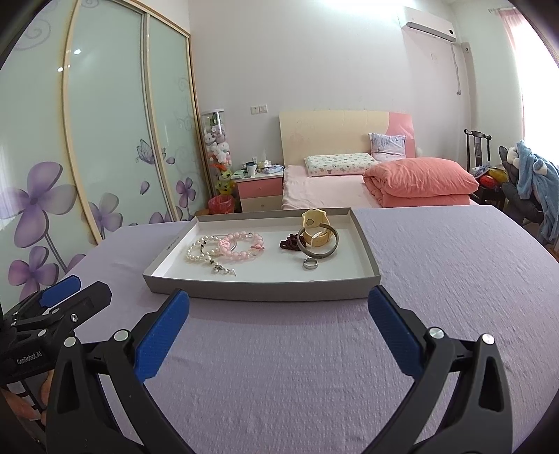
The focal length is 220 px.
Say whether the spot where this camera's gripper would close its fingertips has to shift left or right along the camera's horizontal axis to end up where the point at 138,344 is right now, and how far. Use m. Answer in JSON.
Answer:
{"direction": "left", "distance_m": 0.054}

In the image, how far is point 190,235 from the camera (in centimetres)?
41.6

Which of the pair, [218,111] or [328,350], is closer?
[328,350]

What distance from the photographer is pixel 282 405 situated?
5.38 inches

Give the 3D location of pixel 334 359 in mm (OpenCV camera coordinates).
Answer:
(54, 128, 174)

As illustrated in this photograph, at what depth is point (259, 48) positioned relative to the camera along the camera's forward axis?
1686 mm

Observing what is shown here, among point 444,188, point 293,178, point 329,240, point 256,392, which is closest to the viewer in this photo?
point 256,392

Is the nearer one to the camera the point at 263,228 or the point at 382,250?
the point at 382,250

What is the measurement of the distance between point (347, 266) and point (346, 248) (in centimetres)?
4.7

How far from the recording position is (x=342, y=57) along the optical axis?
1676 millimetres

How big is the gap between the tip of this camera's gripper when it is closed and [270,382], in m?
0.111

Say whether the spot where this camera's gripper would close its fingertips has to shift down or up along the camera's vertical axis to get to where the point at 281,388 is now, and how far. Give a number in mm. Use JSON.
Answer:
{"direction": "down", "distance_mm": 108}

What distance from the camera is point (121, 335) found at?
6.0 cm

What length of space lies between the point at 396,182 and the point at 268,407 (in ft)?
3.801

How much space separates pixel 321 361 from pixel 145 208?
1507 millimetres

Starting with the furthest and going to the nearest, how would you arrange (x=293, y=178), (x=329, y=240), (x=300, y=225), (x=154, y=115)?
1. (x=293, y=178)
2. (x=154, y=115)
3. (x=300, y=225)
4. (x=329, y=240)

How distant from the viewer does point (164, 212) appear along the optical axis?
152.3 cm

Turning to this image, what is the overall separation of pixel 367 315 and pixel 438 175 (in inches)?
46.46

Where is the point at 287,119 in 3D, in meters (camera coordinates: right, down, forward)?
(0.088, -1.076, 1.987)

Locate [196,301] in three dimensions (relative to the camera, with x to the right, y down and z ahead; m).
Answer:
(-0.111, 0.101, 0.264)

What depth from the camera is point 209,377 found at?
0.542 feet

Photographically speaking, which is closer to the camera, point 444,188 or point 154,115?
point 444,188

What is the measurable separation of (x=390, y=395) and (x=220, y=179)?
7.292 feet

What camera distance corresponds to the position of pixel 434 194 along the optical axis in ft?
3.221

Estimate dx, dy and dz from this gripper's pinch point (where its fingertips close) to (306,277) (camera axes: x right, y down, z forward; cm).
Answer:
(3.7, 3.3, 15.7)

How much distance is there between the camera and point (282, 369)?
172mm

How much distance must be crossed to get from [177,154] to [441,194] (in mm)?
2022
